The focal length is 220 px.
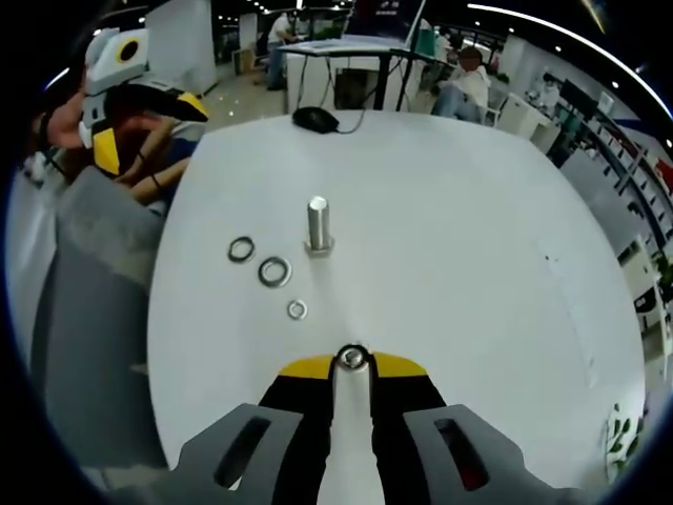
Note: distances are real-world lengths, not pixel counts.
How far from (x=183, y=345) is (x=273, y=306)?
0.113 m

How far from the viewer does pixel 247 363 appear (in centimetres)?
17.6

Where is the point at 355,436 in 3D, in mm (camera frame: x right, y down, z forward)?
(10, 155, 148)

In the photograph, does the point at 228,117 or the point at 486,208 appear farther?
the point at 228,117

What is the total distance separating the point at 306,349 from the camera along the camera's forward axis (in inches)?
7.44

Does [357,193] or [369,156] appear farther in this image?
[369,156]

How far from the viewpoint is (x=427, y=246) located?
25.9 cm

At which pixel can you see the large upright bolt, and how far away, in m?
(318, 225), 0.206 m

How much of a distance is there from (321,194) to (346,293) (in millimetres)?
146

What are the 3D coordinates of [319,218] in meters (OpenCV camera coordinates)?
(-0.023, -0.035, 0.197)

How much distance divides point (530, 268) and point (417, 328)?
22.4 centimetres

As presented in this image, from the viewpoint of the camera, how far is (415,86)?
1.608m

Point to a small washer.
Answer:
[352,359]

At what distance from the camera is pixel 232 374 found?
0.553 ft

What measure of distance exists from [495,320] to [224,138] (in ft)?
1.891

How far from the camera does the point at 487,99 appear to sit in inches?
54.45

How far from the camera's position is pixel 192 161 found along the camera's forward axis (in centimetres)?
34.0

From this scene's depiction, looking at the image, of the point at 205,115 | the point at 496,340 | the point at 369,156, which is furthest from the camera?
the point at 369,156

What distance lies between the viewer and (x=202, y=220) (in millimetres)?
261
